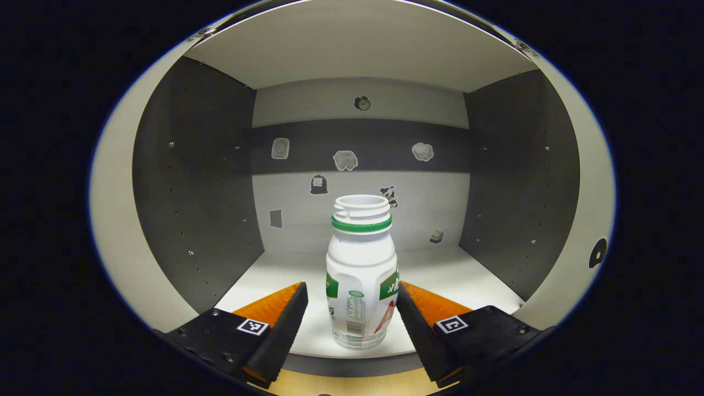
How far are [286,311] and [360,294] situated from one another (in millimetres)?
52

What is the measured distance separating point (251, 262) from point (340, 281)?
0.312 m

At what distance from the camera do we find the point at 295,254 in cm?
38.3

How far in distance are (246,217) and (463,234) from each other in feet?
1.647

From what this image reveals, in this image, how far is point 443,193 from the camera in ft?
1.191

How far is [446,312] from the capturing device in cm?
7.9

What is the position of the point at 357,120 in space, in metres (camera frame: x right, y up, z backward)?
(0.004, 0.180, -0.316)

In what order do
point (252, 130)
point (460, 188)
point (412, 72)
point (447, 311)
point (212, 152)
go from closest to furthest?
point (447, 311), point (212, 152), point (412, 72), point (252, 130), point (460, 188)

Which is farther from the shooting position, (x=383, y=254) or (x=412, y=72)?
(x=412, y=72)

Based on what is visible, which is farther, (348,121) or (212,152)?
(348,121)

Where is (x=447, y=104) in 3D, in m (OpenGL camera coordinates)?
(0.210, 0.252, -0.308)

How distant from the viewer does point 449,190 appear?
14.24 inches

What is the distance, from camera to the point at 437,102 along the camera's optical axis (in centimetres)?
30.8

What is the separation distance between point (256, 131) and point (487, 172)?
19.33 inches

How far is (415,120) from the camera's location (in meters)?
0.320

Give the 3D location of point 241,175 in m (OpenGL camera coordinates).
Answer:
(-0.224, 0.057, -0.296)

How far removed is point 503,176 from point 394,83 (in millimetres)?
306

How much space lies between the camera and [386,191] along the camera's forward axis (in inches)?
14.00

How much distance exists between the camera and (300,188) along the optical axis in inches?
13.59

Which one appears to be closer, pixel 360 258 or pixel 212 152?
pixel 360 258

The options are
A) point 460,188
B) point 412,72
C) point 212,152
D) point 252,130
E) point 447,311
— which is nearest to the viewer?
point 447,311

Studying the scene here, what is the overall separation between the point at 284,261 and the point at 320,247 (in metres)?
0.091

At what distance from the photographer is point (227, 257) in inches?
9.10
